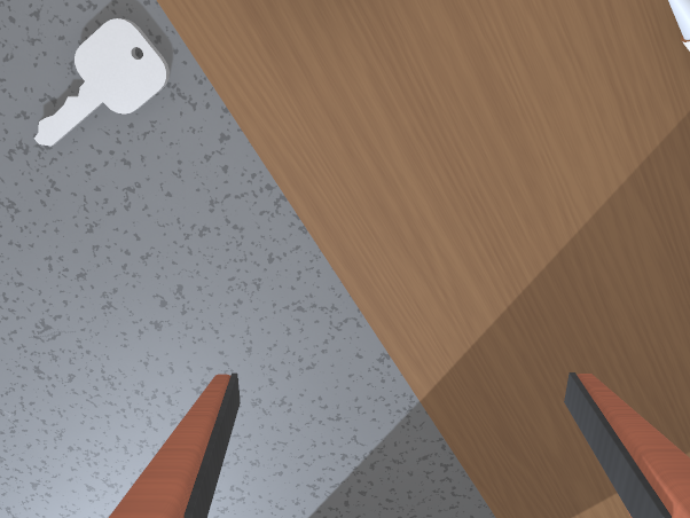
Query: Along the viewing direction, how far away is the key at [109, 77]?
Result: 0.186 m
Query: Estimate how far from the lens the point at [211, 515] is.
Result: 0.275 m
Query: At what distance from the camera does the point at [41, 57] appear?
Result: 0.187 m
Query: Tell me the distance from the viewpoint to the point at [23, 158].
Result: 0.201 m
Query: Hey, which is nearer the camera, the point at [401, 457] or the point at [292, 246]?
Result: the point at [292, 246]
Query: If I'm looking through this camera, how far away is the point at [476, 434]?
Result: 0.252 m
